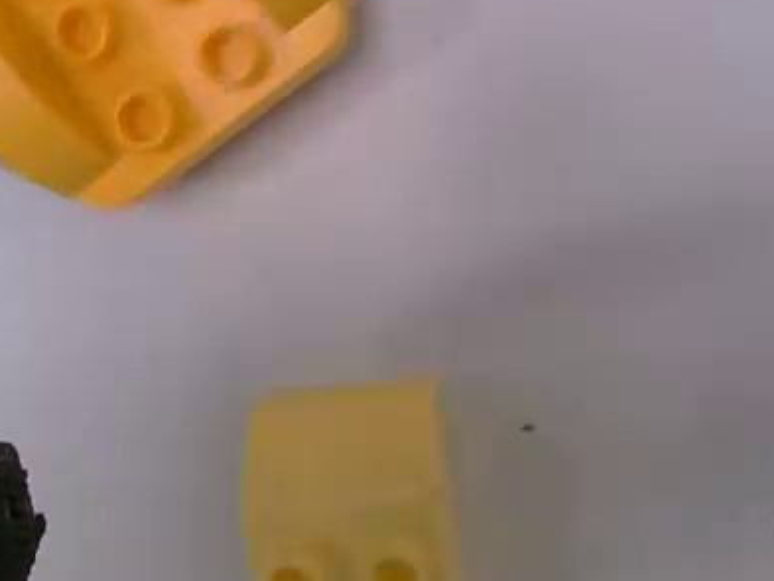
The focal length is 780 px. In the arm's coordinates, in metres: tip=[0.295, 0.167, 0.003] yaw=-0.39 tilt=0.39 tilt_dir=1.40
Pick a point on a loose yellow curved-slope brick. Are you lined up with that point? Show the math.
Loose yellow curved-slope brick: at (345, 497)
Spot straight below the gripper: (421, 410)
Offset right in the picture ≈ -0.012 m
Offset up in the picture ≈ -0.011 m
Picture right, in the arm's axes = (cos(yaw), sin(yaw)) = (cos(-0.39), sin(-0.39)) = (0.925, -0.380)
Picture up, in the arm's axes = (-sin(yaw), cos(yaw)) = (0.380, 0.925)
Move = offset right × picture right + offset up × picture up = -0.012 × (0.925, -0.380) + (-0.011) × (0.380, 0.925) = (-0.015, -0.006) m
Target = tip + move = (0.295, 0.167) + (-0.015, -0.006) = (0.280, 0.161) m
Distance to move = √((-0.015)² + (-0.006)²) = 0.016 m
Lined up (within 0.02 m)? 0.016 < 0.02, so yes
